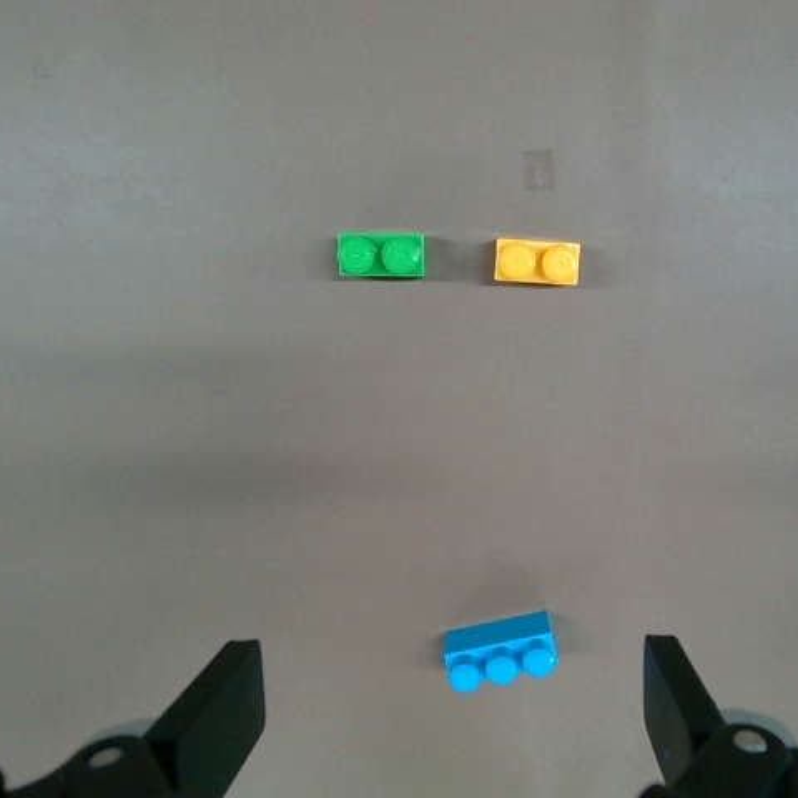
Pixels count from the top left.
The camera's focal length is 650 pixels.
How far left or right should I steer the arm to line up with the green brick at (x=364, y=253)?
85 millimetres to the left, more or less.

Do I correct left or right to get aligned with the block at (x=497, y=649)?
The block at (x=497, y=649)? right.

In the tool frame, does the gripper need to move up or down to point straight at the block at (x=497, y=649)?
It's down in the gripper's frame.

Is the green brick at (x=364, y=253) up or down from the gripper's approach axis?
Shift up.

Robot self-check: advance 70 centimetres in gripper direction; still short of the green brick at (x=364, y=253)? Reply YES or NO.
NO.

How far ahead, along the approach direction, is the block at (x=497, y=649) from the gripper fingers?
Still 368 millimetres.

